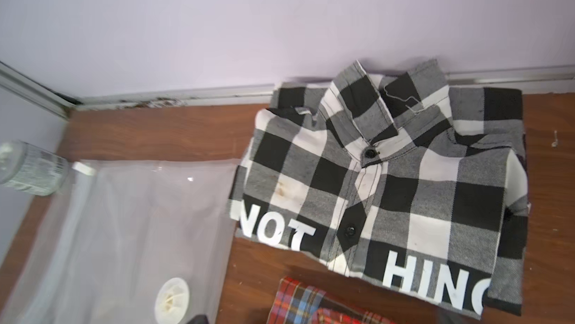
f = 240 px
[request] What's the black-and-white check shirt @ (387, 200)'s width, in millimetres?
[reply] 308 mm, roughly.
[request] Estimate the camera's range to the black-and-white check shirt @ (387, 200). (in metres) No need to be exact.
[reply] That's 0.26 m.
